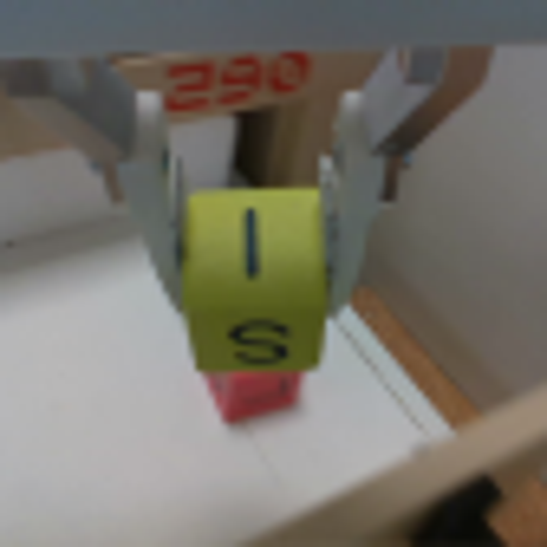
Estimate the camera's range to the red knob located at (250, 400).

0.297 m

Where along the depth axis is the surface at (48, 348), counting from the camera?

0.327 m

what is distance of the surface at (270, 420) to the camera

0.321 m

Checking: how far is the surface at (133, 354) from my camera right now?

0.333 m

